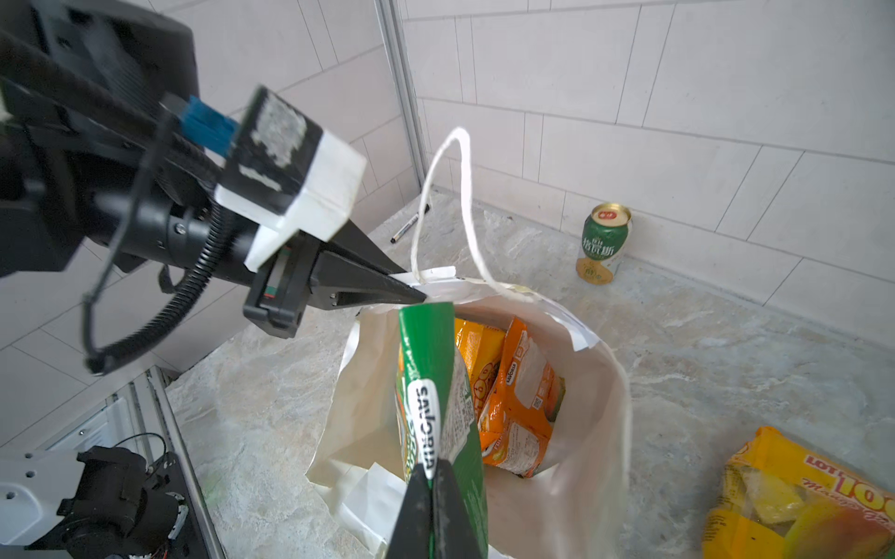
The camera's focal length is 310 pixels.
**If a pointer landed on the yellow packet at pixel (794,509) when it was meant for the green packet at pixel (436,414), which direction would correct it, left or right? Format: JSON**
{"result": "left"}

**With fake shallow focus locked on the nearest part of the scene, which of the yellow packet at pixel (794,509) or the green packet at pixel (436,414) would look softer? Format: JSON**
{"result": "the yellow packet"}

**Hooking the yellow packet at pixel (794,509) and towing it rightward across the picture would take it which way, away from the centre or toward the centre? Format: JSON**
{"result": "away from the centre"}

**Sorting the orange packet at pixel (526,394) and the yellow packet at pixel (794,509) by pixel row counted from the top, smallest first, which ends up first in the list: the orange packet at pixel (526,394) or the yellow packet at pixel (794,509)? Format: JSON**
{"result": "the orange packet"}

